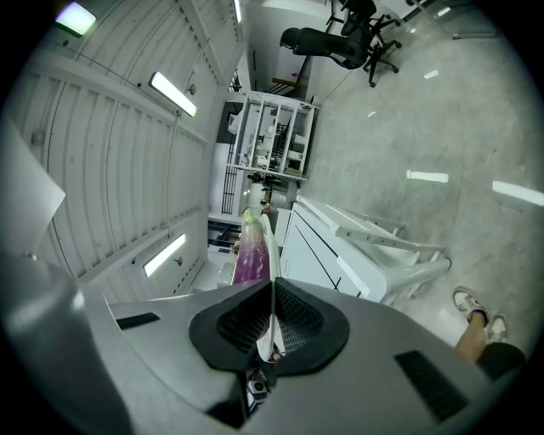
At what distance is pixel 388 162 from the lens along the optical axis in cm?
87.2

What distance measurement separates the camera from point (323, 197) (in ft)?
6.787

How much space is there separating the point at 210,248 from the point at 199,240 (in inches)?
48.43

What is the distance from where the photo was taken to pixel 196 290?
116.81 inches

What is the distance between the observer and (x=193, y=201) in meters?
3.161

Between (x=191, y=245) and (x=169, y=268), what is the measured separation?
1.087 metres

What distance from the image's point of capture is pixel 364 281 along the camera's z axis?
220 millimetres

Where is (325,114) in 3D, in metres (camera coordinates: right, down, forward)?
(1.075, -2.253, 2.261)

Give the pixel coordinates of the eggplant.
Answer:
[252, 259]

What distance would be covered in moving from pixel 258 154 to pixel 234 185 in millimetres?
4161

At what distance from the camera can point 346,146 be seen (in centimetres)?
152.4

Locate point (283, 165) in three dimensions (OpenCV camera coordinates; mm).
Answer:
(182, -1247, 2946)

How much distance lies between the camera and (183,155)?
2.273 m

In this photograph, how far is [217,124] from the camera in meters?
2.996

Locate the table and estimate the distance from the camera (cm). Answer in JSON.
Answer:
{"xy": [319, 247], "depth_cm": 45.3}

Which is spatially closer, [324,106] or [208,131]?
[324,106]

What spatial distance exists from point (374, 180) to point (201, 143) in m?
3.782

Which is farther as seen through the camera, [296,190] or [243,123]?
[296,190]

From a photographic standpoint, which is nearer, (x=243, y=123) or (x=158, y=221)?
(x=158, y=221)
